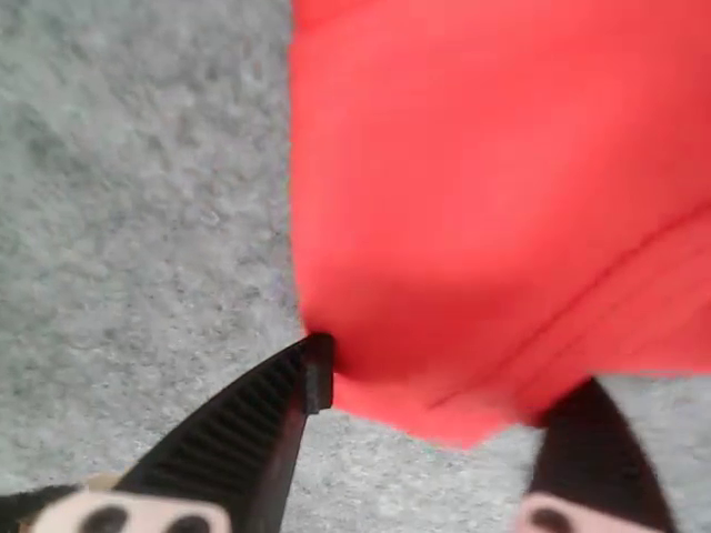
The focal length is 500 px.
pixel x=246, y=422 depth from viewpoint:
9.7 cm
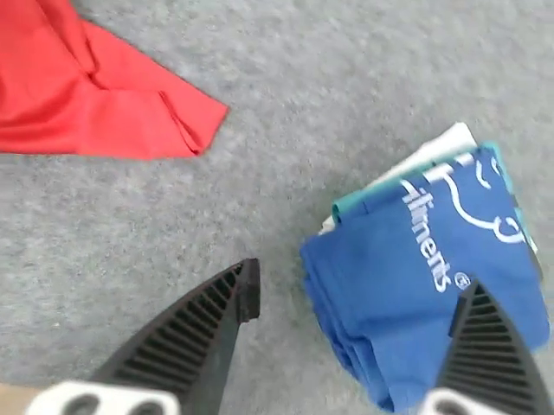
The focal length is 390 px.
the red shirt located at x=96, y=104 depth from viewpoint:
26.2 cm
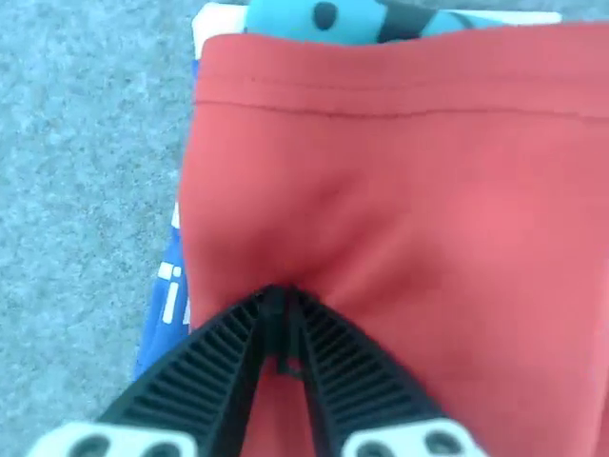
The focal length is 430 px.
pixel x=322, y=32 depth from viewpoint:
15.5 cm
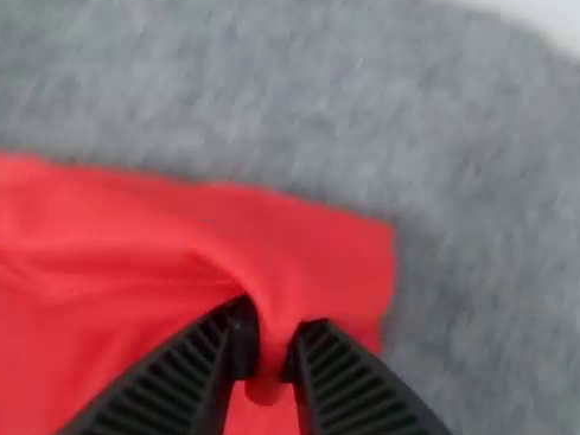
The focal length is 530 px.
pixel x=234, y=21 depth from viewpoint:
22.8 cm
